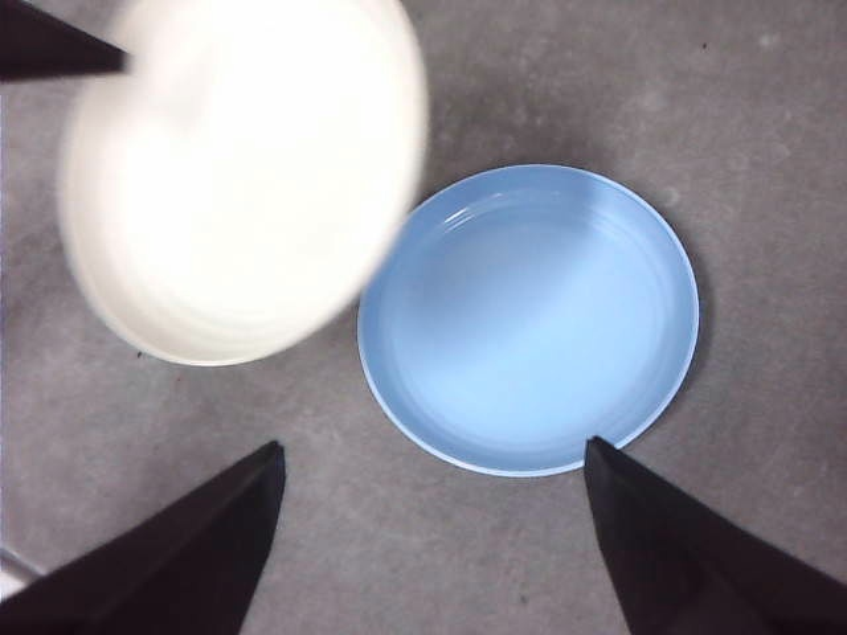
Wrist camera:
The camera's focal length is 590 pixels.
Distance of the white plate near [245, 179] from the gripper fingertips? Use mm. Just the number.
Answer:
204
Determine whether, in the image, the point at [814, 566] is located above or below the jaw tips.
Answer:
below
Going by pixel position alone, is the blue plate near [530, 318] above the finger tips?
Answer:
yes
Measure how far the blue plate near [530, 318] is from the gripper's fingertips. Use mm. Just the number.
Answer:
256
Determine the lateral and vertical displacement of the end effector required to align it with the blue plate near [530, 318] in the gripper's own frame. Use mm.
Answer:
right by 59 and down by 64
